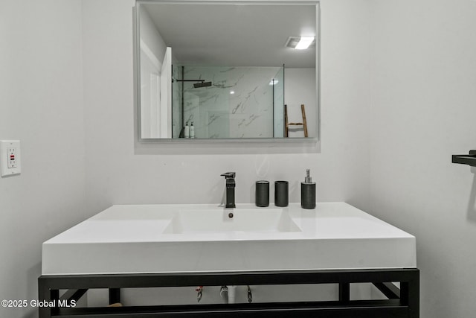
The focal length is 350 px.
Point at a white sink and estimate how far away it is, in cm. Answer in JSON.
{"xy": [226, 241], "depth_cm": 113.8}
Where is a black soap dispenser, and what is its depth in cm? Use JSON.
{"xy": [308, 192], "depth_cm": 157.1}
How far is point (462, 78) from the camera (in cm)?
114.5
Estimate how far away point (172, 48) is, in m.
1.632
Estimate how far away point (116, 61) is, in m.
1.635
